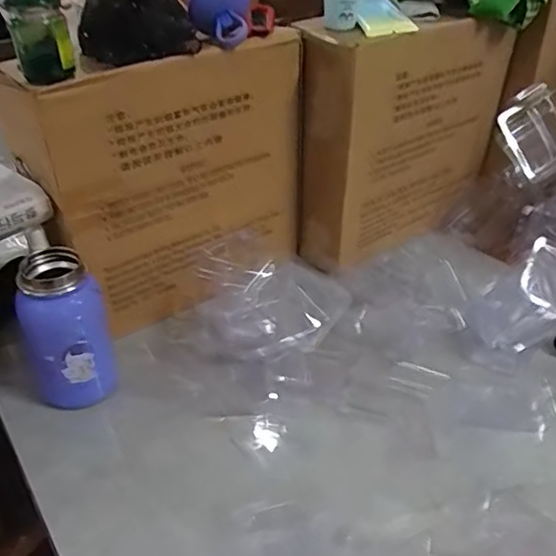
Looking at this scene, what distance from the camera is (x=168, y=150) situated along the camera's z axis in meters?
0.545

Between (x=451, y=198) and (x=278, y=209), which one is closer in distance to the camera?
(x=278, y=209)

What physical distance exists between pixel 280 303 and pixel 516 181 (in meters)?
0.386

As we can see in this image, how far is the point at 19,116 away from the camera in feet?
1.535

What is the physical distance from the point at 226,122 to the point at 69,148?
0.519 ft

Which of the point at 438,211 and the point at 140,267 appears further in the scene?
the point at 438,211

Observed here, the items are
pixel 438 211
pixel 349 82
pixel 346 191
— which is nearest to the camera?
pixel 349 82

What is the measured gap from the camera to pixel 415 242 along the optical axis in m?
0.755

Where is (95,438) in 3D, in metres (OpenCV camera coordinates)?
(-0.165, 0.145, 0.496)

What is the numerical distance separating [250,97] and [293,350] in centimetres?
26.0

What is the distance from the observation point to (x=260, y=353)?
55.8 cm

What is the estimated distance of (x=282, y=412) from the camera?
52.9cm

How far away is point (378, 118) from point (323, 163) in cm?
7.5

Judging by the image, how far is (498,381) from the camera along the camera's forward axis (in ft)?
1.830

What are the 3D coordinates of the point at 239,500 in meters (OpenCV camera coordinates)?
(-0.032, 0.181, 0.450)

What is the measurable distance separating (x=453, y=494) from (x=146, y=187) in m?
0.391

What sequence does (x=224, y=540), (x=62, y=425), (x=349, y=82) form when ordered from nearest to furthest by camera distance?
(x=224, y=540), (x=62, y=425), (x=349, y=82)

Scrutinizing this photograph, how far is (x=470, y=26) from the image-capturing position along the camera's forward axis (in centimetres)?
64.2

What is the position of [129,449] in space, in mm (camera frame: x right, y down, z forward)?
(-132, 153, 490)

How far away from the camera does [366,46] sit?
0.564m

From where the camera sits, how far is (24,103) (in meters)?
0.459

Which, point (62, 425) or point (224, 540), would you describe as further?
point (62, 425)

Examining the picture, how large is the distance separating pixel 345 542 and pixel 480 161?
0.569 metres
